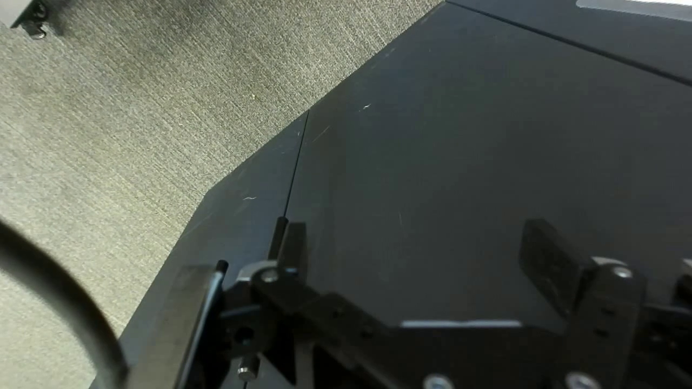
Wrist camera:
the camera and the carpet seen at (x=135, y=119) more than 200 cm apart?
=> no
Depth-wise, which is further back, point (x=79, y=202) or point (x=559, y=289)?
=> point (x=79, y=202)
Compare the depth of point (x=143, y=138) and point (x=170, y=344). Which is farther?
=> point (x=143, y=138)
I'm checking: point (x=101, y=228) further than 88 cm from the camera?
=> yes
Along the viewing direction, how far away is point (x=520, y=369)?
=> 8.2 cm
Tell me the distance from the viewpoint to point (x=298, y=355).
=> 10.0 cm
